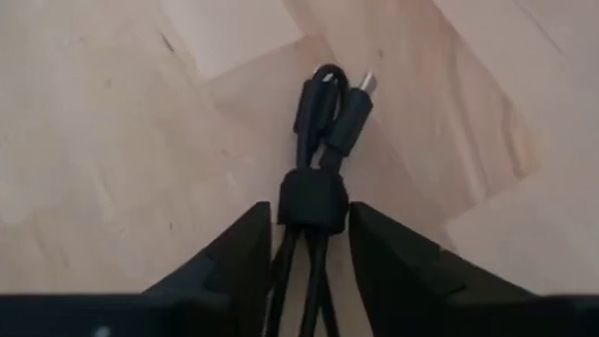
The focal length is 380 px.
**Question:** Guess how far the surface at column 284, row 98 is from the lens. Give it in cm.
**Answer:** 13 cm.

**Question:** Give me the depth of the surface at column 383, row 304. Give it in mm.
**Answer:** 83 mm.

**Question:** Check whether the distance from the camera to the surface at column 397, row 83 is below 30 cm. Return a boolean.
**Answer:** True

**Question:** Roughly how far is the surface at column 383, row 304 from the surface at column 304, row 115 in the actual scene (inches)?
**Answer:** 2 in.

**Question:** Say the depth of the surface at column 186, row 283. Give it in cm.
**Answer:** 6 cm.

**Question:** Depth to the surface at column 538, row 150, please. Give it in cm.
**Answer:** 13 cm.

